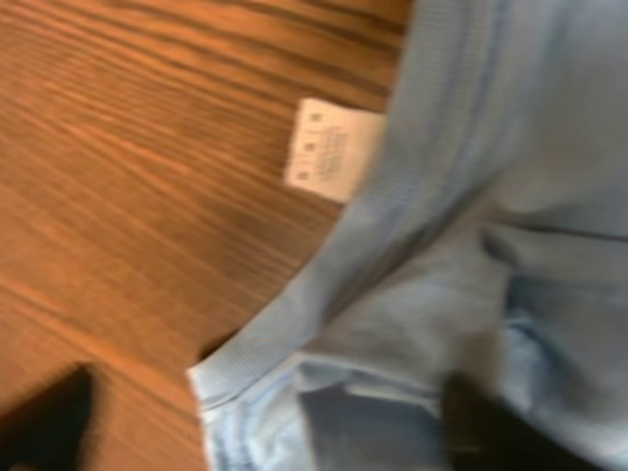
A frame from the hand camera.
Q1. What forward advance puts the fingertips level with the blue cloth at (496, 270)? Use inches.
A1. 0.9 inches

Q2. Could you tell me the side and height adjustment to line the gripper up with the blue cloth at (496, 270)? Use inches.
A2. 2.3 inches to the right, 0.7 inches up

